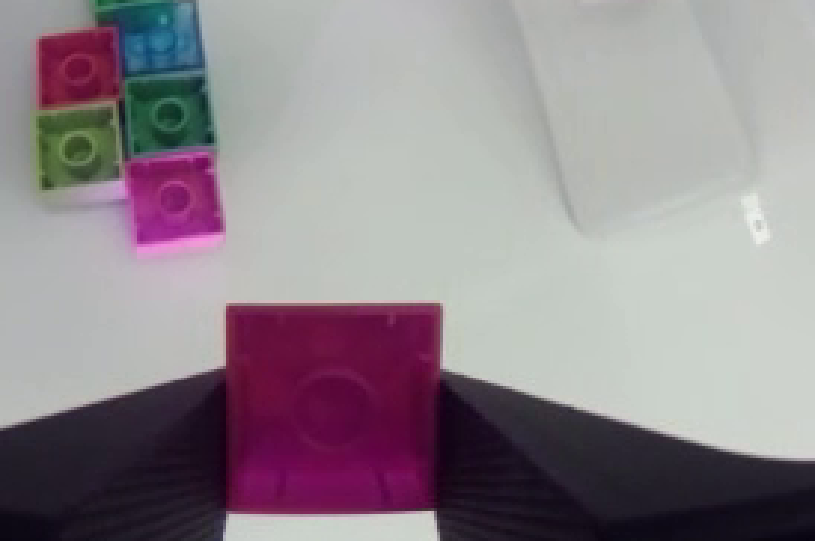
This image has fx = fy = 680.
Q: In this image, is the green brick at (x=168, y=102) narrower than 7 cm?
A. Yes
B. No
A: A. Yes
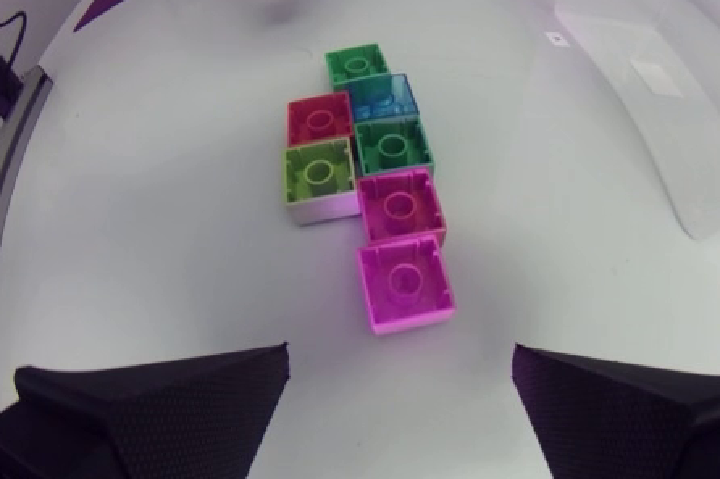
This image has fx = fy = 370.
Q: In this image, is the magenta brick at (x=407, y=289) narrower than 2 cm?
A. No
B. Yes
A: A. No
